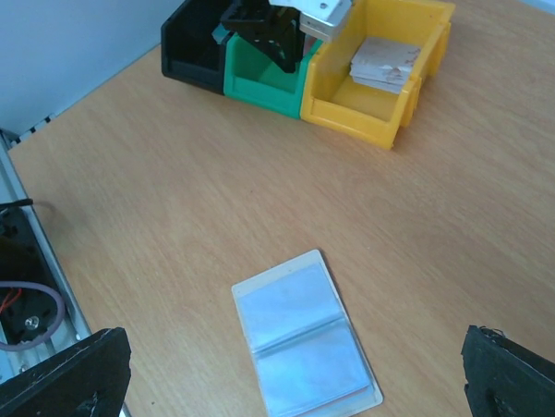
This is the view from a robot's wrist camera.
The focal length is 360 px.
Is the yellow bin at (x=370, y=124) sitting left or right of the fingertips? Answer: right
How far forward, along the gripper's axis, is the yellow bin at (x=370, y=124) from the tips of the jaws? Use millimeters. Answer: 337
